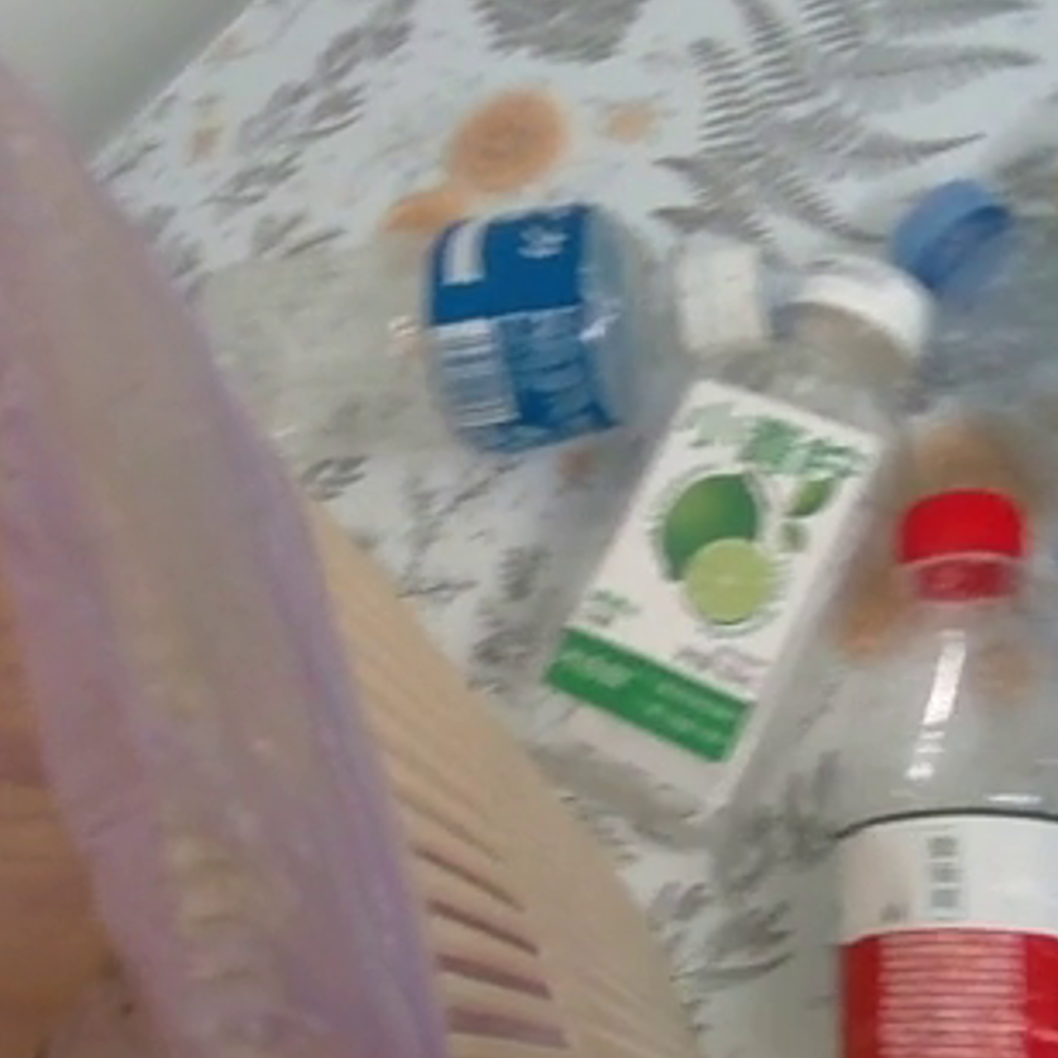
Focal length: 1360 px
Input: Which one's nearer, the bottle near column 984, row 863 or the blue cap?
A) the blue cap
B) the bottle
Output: B
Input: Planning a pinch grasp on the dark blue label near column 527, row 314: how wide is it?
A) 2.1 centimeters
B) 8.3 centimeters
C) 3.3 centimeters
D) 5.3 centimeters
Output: D
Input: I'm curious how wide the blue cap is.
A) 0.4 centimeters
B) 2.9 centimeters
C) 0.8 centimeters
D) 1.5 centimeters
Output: B
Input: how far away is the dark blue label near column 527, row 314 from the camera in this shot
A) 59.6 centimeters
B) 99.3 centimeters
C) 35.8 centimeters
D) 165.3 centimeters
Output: C
